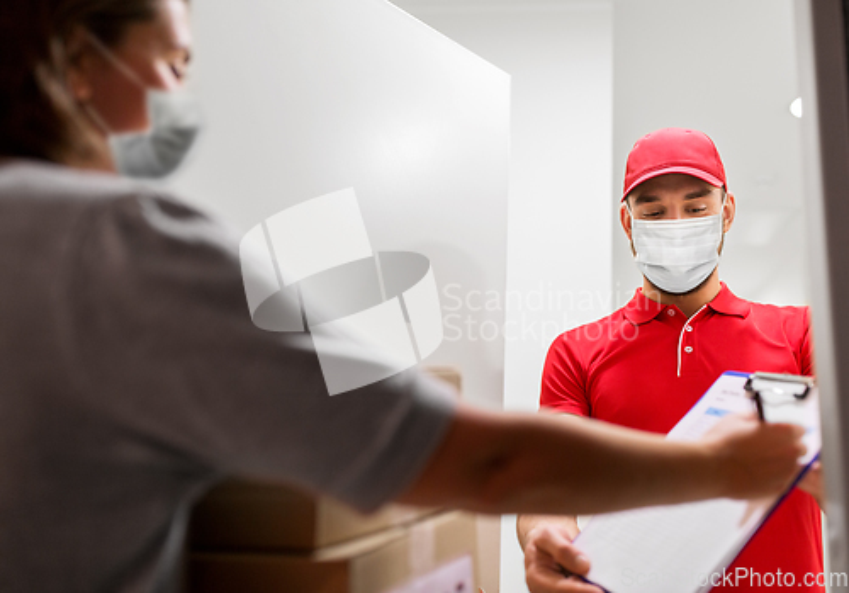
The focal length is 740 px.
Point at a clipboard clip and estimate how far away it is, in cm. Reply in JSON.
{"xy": [776, 389], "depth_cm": 103.2}
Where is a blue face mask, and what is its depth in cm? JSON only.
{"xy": [160, 133], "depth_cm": 87.6}
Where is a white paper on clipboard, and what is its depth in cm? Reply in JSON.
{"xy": [691, 524], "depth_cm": 99.4}
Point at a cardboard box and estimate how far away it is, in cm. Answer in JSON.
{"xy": [291, 513], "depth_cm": 87.3}
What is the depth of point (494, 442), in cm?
71.9
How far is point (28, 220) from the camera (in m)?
0.682
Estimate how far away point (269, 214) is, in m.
1.309
